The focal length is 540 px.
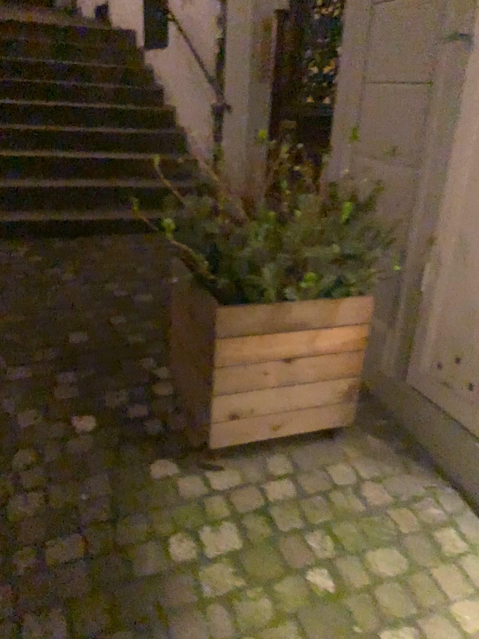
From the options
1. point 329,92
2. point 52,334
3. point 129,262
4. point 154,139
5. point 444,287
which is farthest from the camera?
point 154,139

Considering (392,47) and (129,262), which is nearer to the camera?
(392,47)

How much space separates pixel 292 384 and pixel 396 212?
76 centimetres

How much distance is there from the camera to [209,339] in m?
1.58

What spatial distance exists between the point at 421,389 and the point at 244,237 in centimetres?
82

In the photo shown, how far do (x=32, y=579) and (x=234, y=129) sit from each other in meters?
2.66

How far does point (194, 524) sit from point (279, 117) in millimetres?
2308

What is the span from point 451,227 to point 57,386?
1.52 m

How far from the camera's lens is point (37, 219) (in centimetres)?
368

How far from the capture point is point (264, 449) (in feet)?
5.90

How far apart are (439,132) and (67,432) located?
157cm

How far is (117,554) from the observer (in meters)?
1.43

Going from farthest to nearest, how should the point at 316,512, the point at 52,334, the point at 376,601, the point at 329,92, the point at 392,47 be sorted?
the point at 329,92 > the point at 52,334 > the point at 392,47 > the point at 316,512 > the point at 376,601

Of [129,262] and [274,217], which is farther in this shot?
[129,262]

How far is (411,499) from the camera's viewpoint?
1.64 m

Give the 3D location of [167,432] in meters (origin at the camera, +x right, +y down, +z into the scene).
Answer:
(-0.25, 0.41, 1.87)

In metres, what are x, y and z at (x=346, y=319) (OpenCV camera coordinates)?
(0.34, 0.02, 1.67)

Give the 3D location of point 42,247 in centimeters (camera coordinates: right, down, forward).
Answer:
(-127, -42, 346)

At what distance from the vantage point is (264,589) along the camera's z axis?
1.35 m

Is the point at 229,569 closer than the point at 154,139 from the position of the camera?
Yes

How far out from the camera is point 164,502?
159 cm

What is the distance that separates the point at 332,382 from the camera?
1.74m

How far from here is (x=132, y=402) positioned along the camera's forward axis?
6.56 feet
